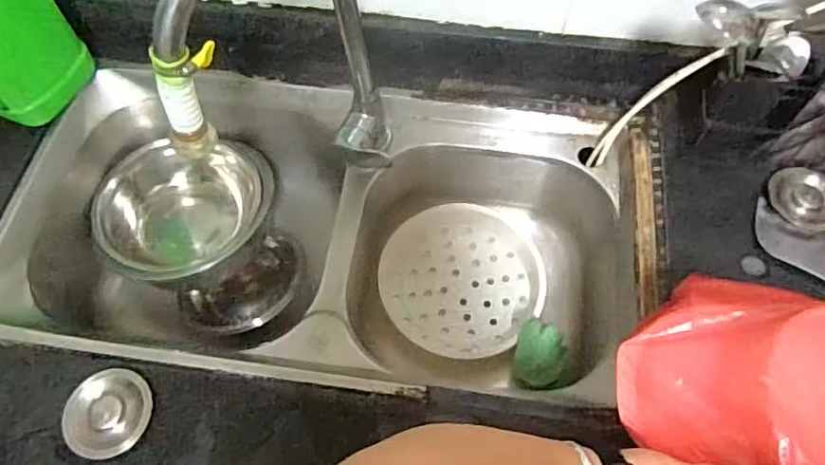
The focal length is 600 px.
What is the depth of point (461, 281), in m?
0.809
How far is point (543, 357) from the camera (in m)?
0.714
